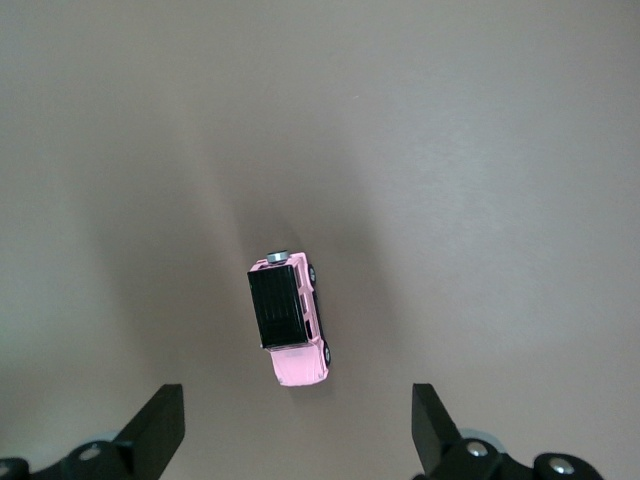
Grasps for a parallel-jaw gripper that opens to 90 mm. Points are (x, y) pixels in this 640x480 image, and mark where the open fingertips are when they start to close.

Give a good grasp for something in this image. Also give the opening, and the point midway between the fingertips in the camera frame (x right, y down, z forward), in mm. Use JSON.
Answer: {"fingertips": [[249, 329], [336, 314]], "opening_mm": 88, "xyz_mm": [-30, 74, 369]}

